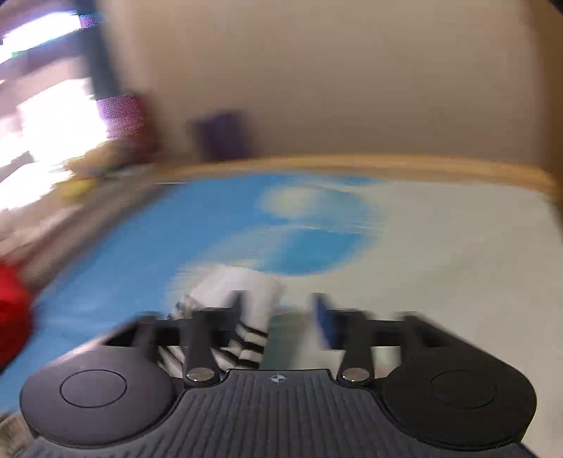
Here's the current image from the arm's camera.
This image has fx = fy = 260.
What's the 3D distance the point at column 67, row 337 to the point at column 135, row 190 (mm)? 900mm.
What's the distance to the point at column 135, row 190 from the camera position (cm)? 117.1cm.
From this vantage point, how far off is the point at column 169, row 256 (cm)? 58.3cm.
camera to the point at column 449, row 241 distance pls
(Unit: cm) 36.3cm.
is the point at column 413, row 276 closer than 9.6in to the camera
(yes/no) No.
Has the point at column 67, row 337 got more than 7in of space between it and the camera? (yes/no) Yes.
